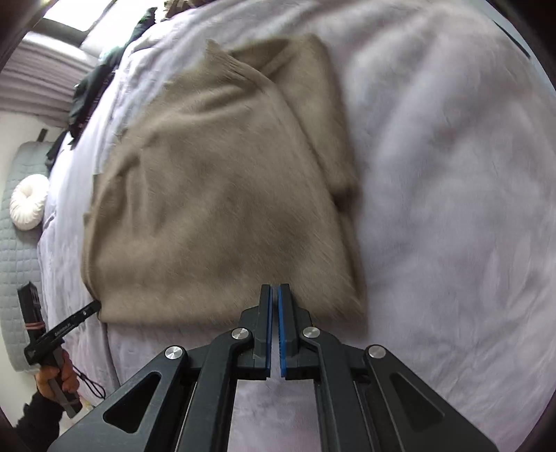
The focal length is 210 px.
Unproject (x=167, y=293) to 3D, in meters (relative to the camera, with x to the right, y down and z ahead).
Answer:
(-0.094, 0.051, 0.169)

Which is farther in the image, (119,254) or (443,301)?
(119,254)

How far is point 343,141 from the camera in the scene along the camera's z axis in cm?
12.5

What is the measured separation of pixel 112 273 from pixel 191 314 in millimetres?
169

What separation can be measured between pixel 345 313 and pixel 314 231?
0.162 ft

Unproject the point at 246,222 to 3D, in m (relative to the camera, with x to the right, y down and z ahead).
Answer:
(-0.017, -0.009, 0.137)

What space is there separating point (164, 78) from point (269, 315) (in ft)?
1.055

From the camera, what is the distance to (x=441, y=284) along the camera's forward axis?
8.7cm

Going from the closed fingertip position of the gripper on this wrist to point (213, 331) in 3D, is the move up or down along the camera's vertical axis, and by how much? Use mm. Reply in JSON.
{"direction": "down", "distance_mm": 38}

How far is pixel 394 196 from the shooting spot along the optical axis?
0.353 feet

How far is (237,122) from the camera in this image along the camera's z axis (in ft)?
0.485

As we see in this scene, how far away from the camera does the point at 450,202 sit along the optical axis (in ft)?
0.289

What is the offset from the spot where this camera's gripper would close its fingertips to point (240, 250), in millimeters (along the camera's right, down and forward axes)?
(-23, -27, 10)

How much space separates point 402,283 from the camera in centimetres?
10.0

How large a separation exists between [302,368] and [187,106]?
232mm

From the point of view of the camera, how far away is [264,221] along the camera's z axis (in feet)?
0.431

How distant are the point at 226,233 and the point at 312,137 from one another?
3.44 inches

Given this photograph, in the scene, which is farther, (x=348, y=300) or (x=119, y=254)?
(x=119, y=254)

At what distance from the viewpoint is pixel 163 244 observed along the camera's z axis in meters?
0.173

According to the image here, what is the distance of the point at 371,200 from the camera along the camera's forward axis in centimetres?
11.4

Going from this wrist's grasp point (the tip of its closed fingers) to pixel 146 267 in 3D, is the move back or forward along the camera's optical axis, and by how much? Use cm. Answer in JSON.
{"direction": "forward", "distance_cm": 5.6}

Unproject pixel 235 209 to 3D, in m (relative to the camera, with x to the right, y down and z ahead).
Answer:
(-0.025, -0.018, 0.140)

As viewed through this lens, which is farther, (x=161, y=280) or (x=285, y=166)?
(x=161, y=280)

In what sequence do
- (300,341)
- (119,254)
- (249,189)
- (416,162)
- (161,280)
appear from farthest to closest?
(119,254) → (161,280) → (249,189) → (416,162) → (300,341)

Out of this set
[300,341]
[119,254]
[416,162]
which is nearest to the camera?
[300,341]

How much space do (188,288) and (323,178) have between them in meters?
0.130

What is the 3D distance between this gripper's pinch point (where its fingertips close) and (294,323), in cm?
4.6
